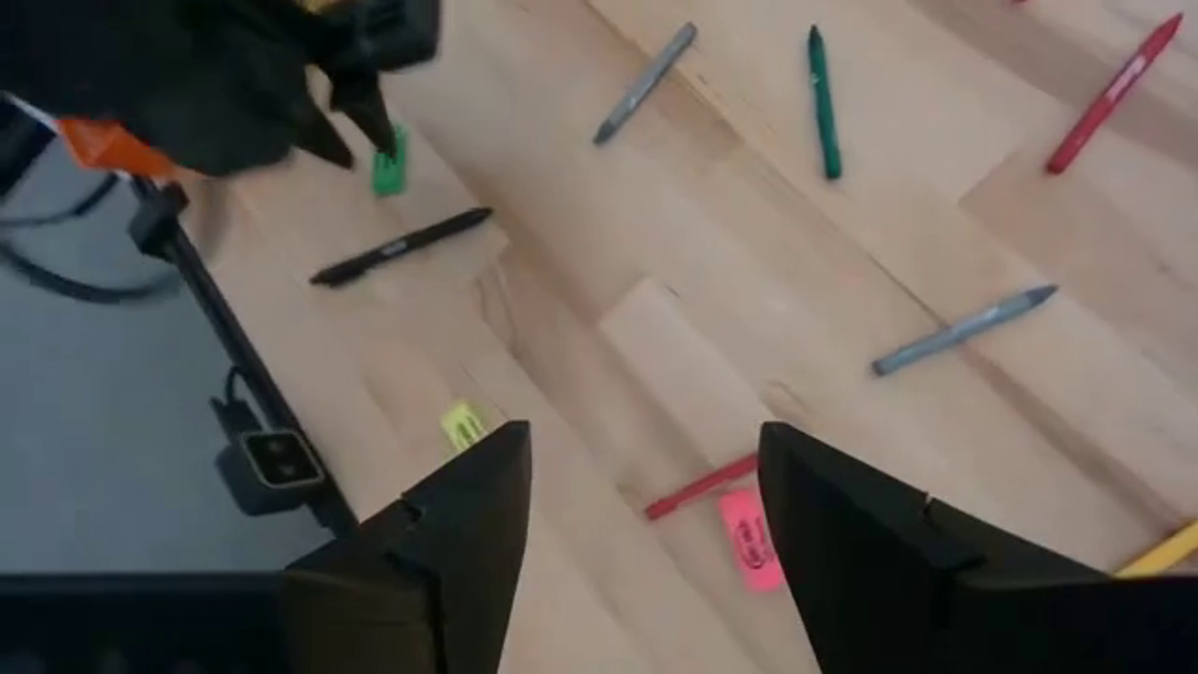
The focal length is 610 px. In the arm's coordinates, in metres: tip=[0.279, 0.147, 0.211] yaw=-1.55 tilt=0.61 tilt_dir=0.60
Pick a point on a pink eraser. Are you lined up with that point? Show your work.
Pink eraser: pixel (751, 543)
Where the gripper would land, going straight down: (768, 432)
Offset right in the image ≈ -0.010 m
Offset up in the image ≈ -0.056 m
Image right, in the arm's axes = (cos(yaw), sin(yaw)) = (cos(-1.55), sin(-1.55)) = (0.021, -1.000)
Image up, in the arm's axes = (-sin(yaw), cos(yaw)) = (1.000, 0.021)
Move = offset right × image right + offset up × image up = -0.010 × (0.021, -1.000) + (-0.056) × (1.000, 0.021) = (-0.056, 0.009) m
New position = tip + move = (0.279, 0.147) + (-0.056, 0.009) = (0.223, 0.156) m
Length of the move = √((-0.056)² + 0.009²) = 0.057 m
Lined up (within 0.02 m)? 0.057 ≥ 0.02, so no
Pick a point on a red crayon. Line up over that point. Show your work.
Red crayon: pixel (697, 489)
Where the gripper would land, going straight down: (768, 432)
Offset right in the image ≈ -0.038 m
Offset up in the image ≈ -0.030 m
Image right, in the arm's axes = (cos(yaw), sin(yaw)) = (cos(-1.55), sin(-1.55)) = (0.021, -1.000)
Image up, in the arm's axes = (-sin(yaw), cos(yaw)) = (1.000, 0.021)
Move = offset right × image right + offset up × image up = -0.038 × (0.021, -1.000) + (-0.030) × (1.000, 0.021) = (-0.031, 0.037) m
New position = tip + move = (0.279, 0.147) + (-0.031, 0.037) = (0.248, 0.184) m
Length of the move = √((-0.031)² + 0.037²) = 0.048 m
Lined up before moving (within 0.02 m)? 0.048 ≥ 0.02, so no
